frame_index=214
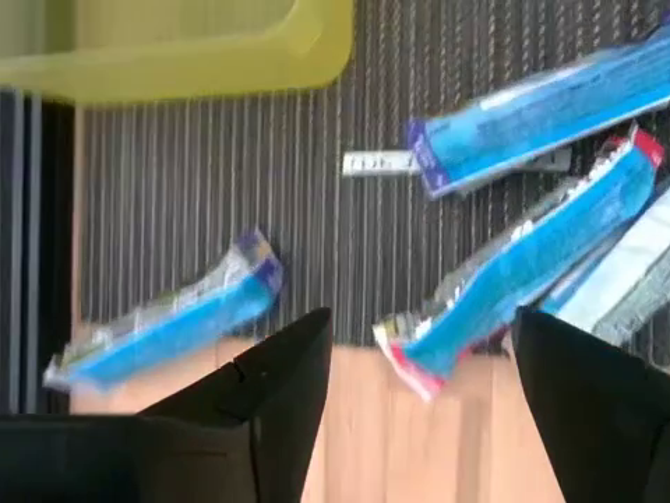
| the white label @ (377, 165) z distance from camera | 20.9cm |
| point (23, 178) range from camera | 27.9cm |
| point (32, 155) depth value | 28.1cm |
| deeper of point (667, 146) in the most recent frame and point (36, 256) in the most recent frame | point (36, 256) in the most recent frame |
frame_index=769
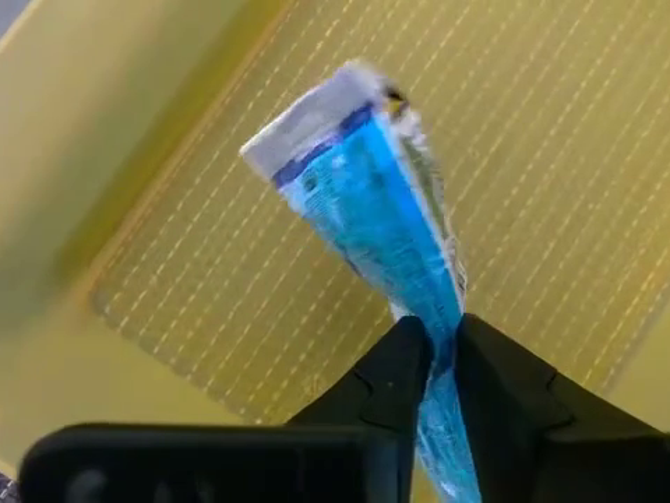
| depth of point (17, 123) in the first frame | 29.2cm |
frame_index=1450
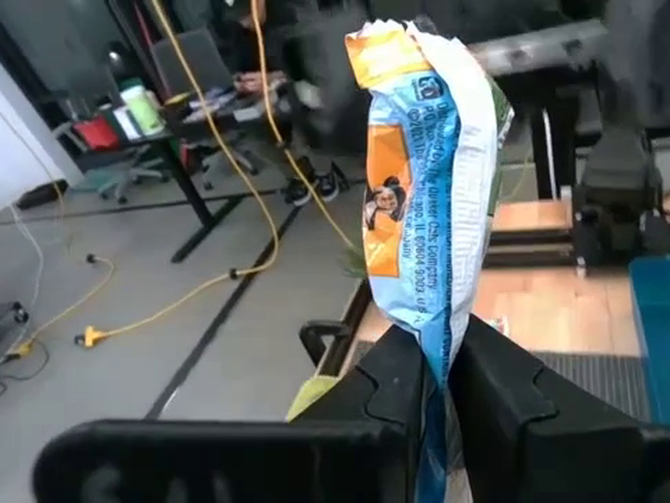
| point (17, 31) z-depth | 441.4cm |
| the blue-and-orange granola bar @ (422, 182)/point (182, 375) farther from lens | point (182, 375) |
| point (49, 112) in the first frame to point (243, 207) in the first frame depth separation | 5.1cm |
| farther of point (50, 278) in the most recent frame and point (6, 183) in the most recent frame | point (6, 183) in the most recent frame |
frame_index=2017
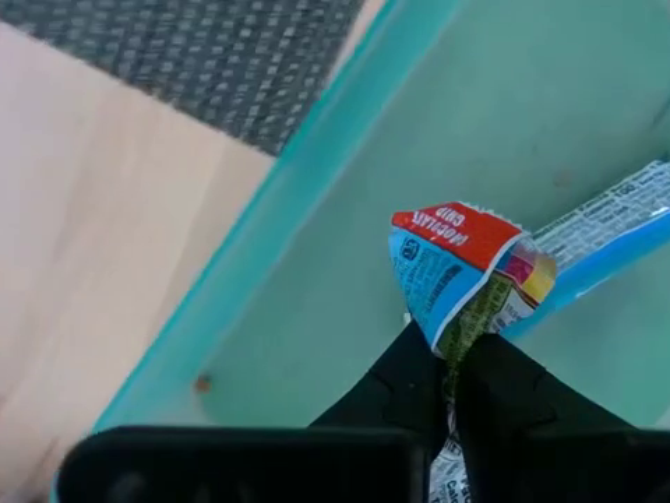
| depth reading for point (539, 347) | 18.1cm |
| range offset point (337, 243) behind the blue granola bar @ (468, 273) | 9.6cm |
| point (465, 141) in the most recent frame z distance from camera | 17.1cm |
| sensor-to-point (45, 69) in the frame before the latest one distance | 457.0cm |
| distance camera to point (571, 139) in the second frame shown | 15.1cm |
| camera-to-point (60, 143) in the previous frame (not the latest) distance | 520.6cm |
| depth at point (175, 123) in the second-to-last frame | 242.3cm |
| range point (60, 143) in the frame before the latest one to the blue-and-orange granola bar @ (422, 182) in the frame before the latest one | 603.5cm |
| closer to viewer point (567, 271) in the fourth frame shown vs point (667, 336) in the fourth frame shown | point (567, 271) in the fourth frame shown |
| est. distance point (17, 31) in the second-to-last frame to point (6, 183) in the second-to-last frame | 143.6cm |
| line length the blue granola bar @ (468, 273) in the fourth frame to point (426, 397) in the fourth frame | 3.0cm |
